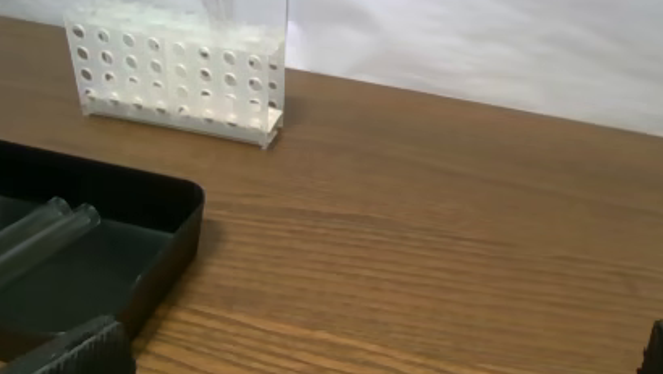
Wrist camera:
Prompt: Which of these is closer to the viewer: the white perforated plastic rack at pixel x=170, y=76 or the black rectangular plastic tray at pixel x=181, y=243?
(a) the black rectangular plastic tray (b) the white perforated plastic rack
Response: a

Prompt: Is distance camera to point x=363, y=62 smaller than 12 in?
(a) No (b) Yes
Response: a

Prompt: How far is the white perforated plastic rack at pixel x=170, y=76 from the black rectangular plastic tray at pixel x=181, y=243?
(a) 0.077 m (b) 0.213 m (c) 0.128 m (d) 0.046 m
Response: b

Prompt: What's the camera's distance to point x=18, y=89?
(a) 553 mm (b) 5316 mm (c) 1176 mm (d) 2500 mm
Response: a

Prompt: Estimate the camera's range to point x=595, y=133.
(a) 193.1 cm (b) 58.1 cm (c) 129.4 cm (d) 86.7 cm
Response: b

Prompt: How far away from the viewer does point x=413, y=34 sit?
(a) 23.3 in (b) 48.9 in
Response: a

